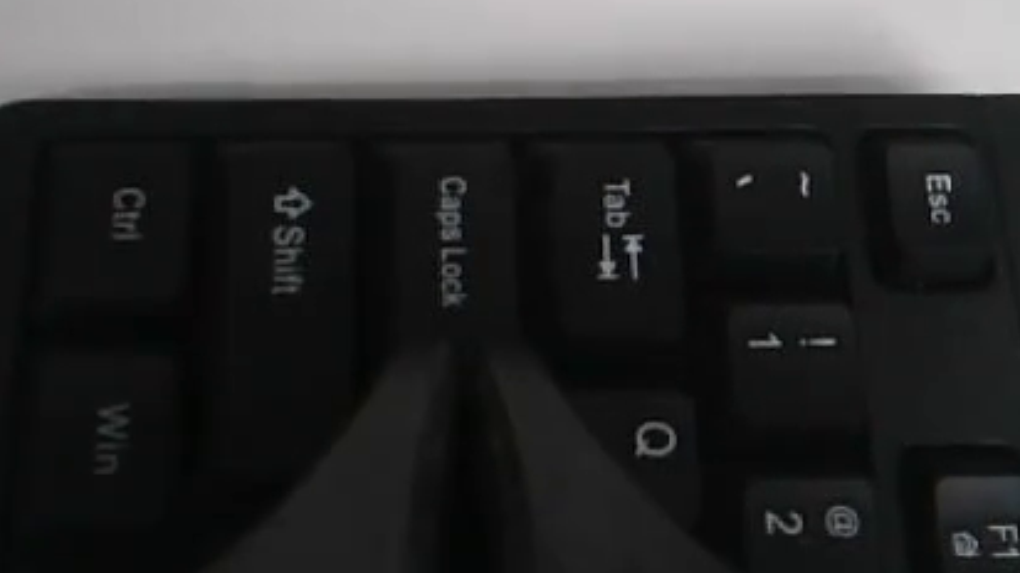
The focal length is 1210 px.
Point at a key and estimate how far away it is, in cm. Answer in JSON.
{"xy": [611, 221], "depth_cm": 14.1}
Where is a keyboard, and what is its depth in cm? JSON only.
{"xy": [813, 309], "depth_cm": 13.8}
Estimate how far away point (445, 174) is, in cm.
14.3
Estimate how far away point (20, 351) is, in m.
0.137
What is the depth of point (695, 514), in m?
0.131
